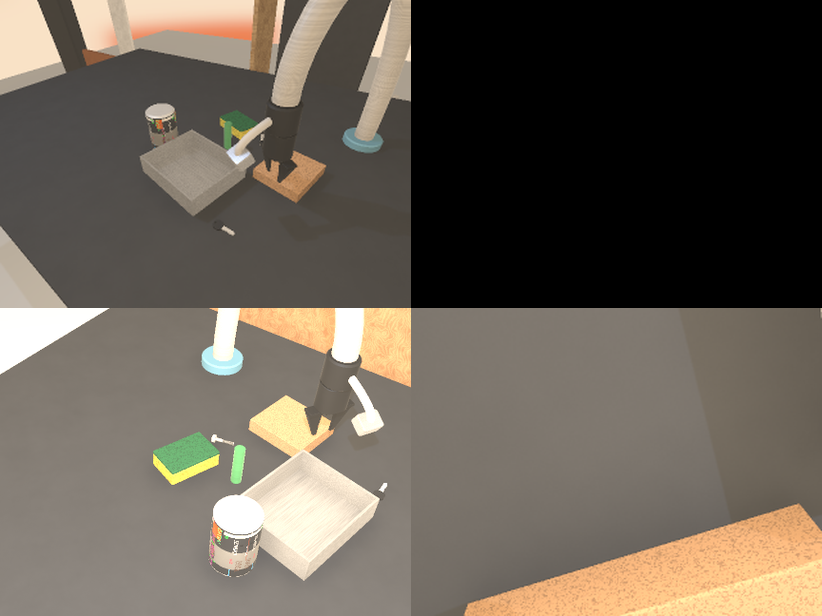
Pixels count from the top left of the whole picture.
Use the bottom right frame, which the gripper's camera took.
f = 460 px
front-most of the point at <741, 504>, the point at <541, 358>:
the point at <541, 358>
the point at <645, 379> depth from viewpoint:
12.3 cm
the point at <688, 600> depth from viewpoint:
12.0 cm
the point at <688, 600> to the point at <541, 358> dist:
7.4 cm
